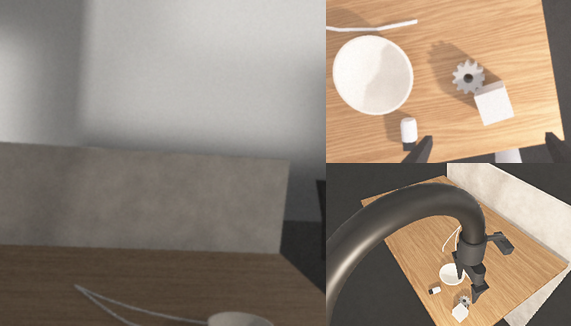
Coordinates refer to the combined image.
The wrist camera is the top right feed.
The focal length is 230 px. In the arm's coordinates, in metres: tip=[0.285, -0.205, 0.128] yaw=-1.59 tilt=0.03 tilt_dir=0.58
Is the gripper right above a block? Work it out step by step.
Block: at (493, 103)
Going straight down, the gripper lands at: (488, 94)
Offset right in the image: about 0.005 m
Offset up in the image: about -0.012 m
Image right, in the arm's axes = (cos(yaw), sin(yaw)) = (cos(-1.59), sin(-1.59)) = (-0.019, -1.000)
Image up, in the arm's axes = (-sin(yaw), cos(yaw)) = (1.000, -0.019)
Move = offset right * image right + offset up * image up = 0.005 * (-0.019, -1.000) + (-0.012) * (1.000, -0.019) = (-0.012, -0.005) m
Target = tip + move = (0.285, -0.205) + (-0.012, -0.005) = (0.273, -0.210) m
Length of the move = sqrt((-0.012)^2 + (-0.005)^2) = 0.013 m
Lined up (within 0.02 m)? 0.013 < 0.02, so yes
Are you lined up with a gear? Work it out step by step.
Gear: at (467, 81)
Going straight down, the gripper lands at: (488, 94)
Offset right in the image: about -0.028 m
Offset up in the image: about 0.011 m
Image right, in the arm's axes = (cos(yaw), sin(yaw)) = (cos(-1.59), sin(-1.59)) = (-0.019, -1.000)
Image up, in the arm's axes = (-sin(yaw), cos(yaw)) = (1.000, -0.019)
Move = offset right * image right + offset up * image up = -0.028 * (-0.019, -1.000) + 0.011 * (1.000, -0.019) = (0.012, 0.028) m
Target = tip + move = (0.285, -0.205) + (0.012, 0.028) = (0.297, -0.177) m
Length of the move = sqrt(0.012^2 + 0.028^2) = 0.030 m
Lined up (within 0.02 m)? 0.030 >= 0.02, so no
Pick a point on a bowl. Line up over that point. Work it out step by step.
Bowl: at (373, 74)
Going straight down, the gripper lands at: (488, 94)
Offset right in the image: about -0.162 m
Offset up in the image: about 0.023 m
Image right, in the arm's axes = (cos(yaw), sin(yaw)) = (cos(-1.59), sin(-1.59)) = (-0.019, -1.000)
Image up, in the arm's axes = (-sin(yaw), cos(yaw)) = (1.000, -0.019)
Move = offset right * image right + offset up * image up = -0.162 * (-0.019, -1.000) + 0.023 * (1.000, -0.019) = (0.026, 0.162) m
Target = tip + move = (0.285, -0.205) + (0.026, 0.162) = (0.311, -0.043) m
Length of the move = sqrt(0.026^2 + 0.162^2) = 0.164 m
Lined up before moving (within 0.02 m)? 0.164 >= 0.02, so no
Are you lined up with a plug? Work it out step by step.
Plug: at (409, 133)
Going straight down, the gripper lands at: (488, 94)
Offset right in the image: about -0.114 m
Offset up in the image: about -0.059 m
Image right, in the arm's axes = (cos(yaw), sin(yaw)) = (cos(-1.59), sin(-1.59)) = (-0.019, -1.000)
Image up, in the arm's axes = (-sin(yaw), cos(yaw)) = (1.000, -0.019)
Move = offset right * image right + offset up * image up = -0.114 * (-0.019, -1.000) + (-0.059) * (1.000, -0.019) = (-0.057, 0.115) m
Target = tip + move = (0.285, -0.205) + (-0.057, 0.115) = (0.228, -0.090) m
Length of the move = sqrt((-0.057)^2 + 0.115^2) = 0.128 m
Lined up (within 0.02 m)? 0.128 >= 0.02, so no
